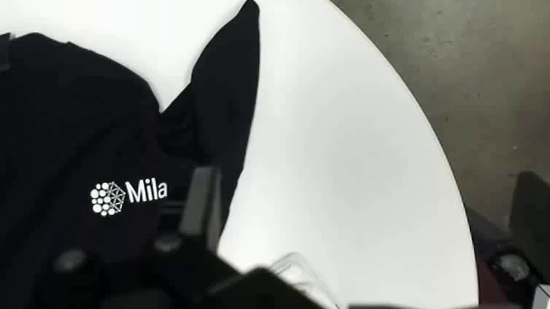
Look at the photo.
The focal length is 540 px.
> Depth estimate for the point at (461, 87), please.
119.4 centimeters
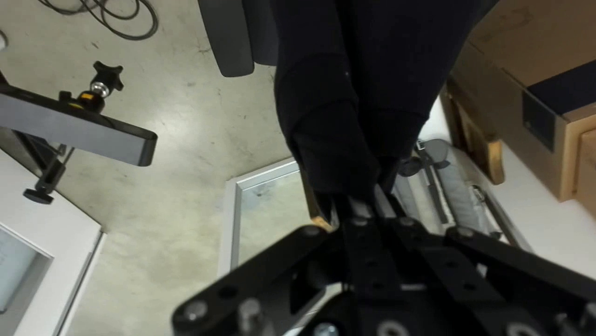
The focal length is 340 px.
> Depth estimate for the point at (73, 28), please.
133.9 centimeters
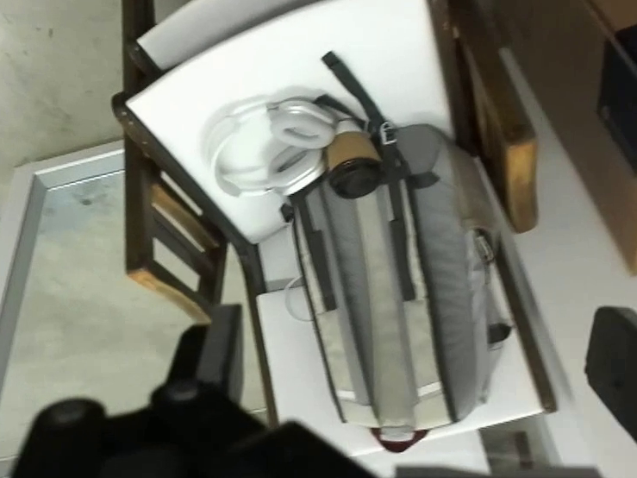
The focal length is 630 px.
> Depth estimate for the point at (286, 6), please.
94.2 centimeters
